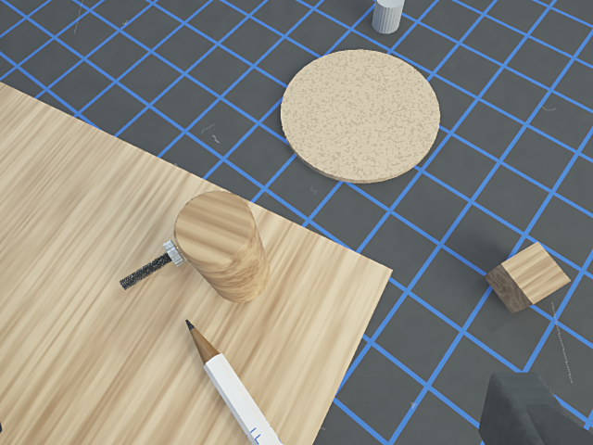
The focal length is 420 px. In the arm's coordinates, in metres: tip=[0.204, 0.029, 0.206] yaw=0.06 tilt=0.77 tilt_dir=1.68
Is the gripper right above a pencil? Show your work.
Pencil: at (233, 392)
Spot straight below the gripper: (282, 399)
Gap right in the picture ≈ -0.022 m
Gap up in the picture ≈ 0.002 m
Picture right, in the arm's axes = (cos(yaw), sin(yaw)) = (cos(0.06), sin(0.06)) = (0.998, 0.060)
Picture up, in the arm's axes = (-sin(yaw), cos(yaw)) = (-0.060, 0.998)
Move = gap right * picture right + gap up * picture up = -0.022 * (0.998, 0.060) + 0.002 * (-0.060, 0.998) = (-0.022, 0.001) m
Goal = tip + move = (0.204, 0.029) + (-0.022, 0.001) = (0.182, 0.030) m
Length of the move = sqrt((-0.022)^2 + 0.001^2) = 0.022 m
Lined up (within 0.02 m)? 0.022 >= 0.02, so no
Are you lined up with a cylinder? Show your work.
Cylinder: at (223, 245)
Spot straight below the gripper: (282, 399)
Gap right in the picture ≈ -0.018 m
Gap up in the picture ≈ 0.052 m
Picture right, in the arm's axes = (cos(yaw), sin(yaw)) = (cos(0.06), sin(0.06)) = (0.998, 0.060)
Picture up, in the arm's axes = (-sin(yaw), cos(yaw)) = (-0.060, 0.998)
Move = gap right * picture right + gap up * picture up = -0.018 * (0.998, 0.060) + 0.052 * (-0.060, 0.998) = (-0.021, 0.051) m
Goal = tip + move = (0.204, 0.029) + (-0.021, 0.051) = (0.183, 0.080) m
Length of the move = sqrt((-0.021)^2 + 0.051^2) = 0.055 m
Lined up (within 0.02 m)? 0.055 >= 0.02, so no
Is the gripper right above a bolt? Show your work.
Bolt: at (154, 265)
Spot straight below the gripper: (282, 399)
Gap right in the picture ≈ -0.065 m
Gap up in the picture ≈ 0.062 m
Picture right, in the arm's axes = (cos(yaw), sin(yaw)) = (cos(0.06), sin(0.06)) = (0.998, 0.060)
Picture up, in the arm's axes = (-sin(yaw), cos(yaw)) = (-0.060, 0.998)
Move = gap right * picture right + gap up * picture up = -0.065 * (0.998, 0.060) + 0.062 * (-0.060, 0.998) = (-0.069, 0.058) m
Goal = tip + move = (0.204, 0.029) + (-0.069, 0.058) = (0.135, 0.087) m
Length of the move = sqrt((-0.069)^2 + 0.058^2) = 0.090 m
Lined up (within 0.02 m)? 0.090 >= 0.02, so no
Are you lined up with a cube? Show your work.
Cube: at (526, 278)
Spot straight below the gripper: (282, 399)
Gap right in the picture ≈ 0.111 m
Gap up in the picture ≈ 0.050 m
Picture right, in the arm's axes = (cos(yaw), sin(yaw)) = (cos(0.06), sin(0.06)) = (0.998, 0.060)
Picture up, in the arm's axes = (-sin(yaw), cos(yaw)) = (-0.060, 0.998)
Move = gap right * picture right + gap up * picture up = 0.111 * (0.998, 0.060) + 0.050 * (-0.060, 0.998) = (0.108, 0.057) m
Goal = tip + move = (0.204, 0.029) + (0.108, 0.057) = (0.312, 0.086) m
Length of the move = sqrt(0.108^2 + 0.057^2) = 0.122 m
Lined up (within 0.02 m)? 0.122 >= 0.02, so no
